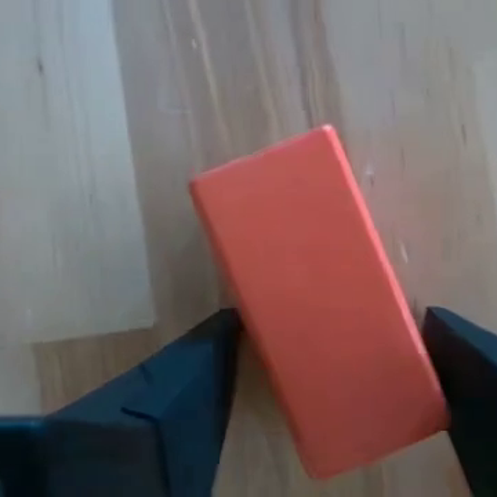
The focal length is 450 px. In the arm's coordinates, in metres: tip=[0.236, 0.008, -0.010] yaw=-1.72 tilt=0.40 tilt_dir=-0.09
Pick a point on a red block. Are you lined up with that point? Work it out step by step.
Red block: pixel (318, 297)
Going straight down, the gripper lands at: (336, 325)
Error right in the picture ~ -0.005 m
Error up in the picture ~ 0.008 m
Picture right, in the arm's axes = (cos(yaw), sin(yaw)) = (cos(-1.72), sin(-1.72)) = (-0.149, -0.989)
Picture up, in the arm's axes = (-sin(yaw), cos(yaw)) = (0.989, -0.149)
Move = error right * picture right + error up * picture up = -0.005 * (-0.149, -0.989) + 0.008 * (0.989, -0.149) = (0.009, 0.004) m
New position = tip + move = (0.236, 0.008) + (0.009, 0.004) = (0.245, 0.012) m
Distance to move = sqrt(0.009**2 + 0.004**2) = 0.010 m
Lined up (within 0.02 m)? 0.010 < 0.02, so yes
